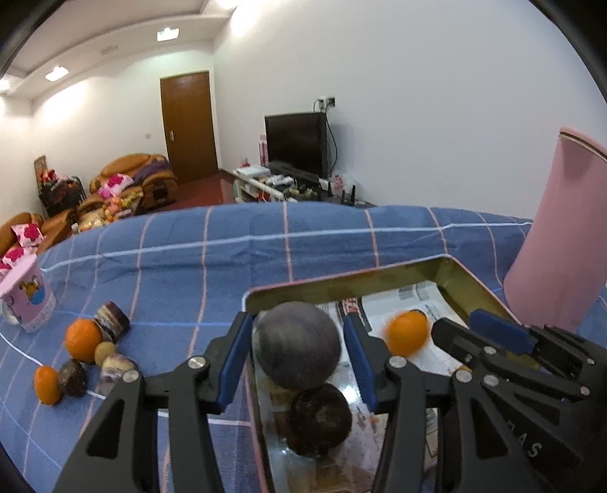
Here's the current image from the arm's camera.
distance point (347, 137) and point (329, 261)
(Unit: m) 1.358 m.
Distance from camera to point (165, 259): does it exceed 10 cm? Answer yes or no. Yes.
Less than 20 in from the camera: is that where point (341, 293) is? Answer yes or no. Yes.
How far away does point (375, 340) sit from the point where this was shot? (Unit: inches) 3.6 in.
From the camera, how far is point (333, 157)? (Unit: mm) 1461 mm.
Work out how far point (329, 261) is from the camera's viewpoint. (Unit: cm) 23.0 cm.
